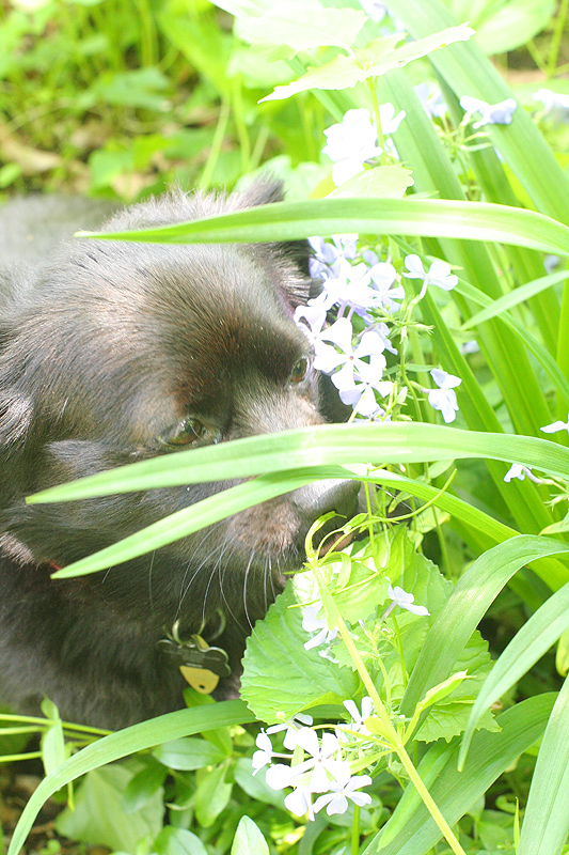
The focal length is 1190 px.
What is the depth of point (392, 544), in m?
0.428
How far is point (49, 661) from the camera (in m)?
0.546
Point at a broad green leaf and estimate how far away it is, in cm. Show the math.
Position in the image: (370, 62)
Edges: (262, 98), (473, 30)
Span in pixels = √((473 - 262)² + (98 - 30)²) = 222 px
Real span ≈ 8.0 cm
Depth = focal length · real span / span in pixels = 1190 · 8.0 / 222 = 42.9 cm
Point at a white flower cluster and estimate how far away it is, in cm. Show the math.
Position in the image: (374, 341)
Edges: (337, 238), (386, 416)
Span in pixels = √((386 - 337)² + (416 - 238)²) = 185 px
Real span ≈ 6.8 cm
Depth = focal length · real span / span in pixels = 1190 · 6.8 / 185 = 43.7 cm
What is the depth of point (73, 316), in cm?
48.4
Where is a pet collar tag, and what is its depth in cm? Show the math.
Position in the image: (199, 662)
Edges: (164, 638), (219, 678)
Span in pixels = √((219 - 164)² + (678 - 638)²) = 68 px
Real span ≈ 3.0 cm
Depth = focal length · real span / span in pixels = 1190 · 3.0 / 68 = 52.5 cm
